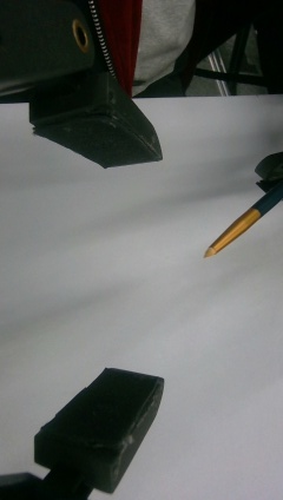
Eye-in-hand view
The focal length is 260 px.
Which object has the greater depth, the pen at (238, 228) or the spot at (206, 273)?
spot at (206, 273)
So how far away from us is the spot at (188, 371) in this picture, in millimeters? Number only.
198
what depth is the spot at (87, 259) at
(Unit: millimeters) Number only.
178
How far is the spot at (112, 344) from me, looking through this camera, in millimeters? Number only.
176
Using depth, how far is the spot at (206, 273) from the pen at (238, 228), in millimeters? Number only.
104
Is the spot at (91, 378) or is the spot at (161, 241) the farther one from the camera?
spot at (161, 241)
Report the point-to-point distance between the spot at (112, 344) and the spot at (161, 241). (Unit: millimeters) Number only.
86
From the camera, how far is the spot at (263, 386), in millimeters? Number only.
229
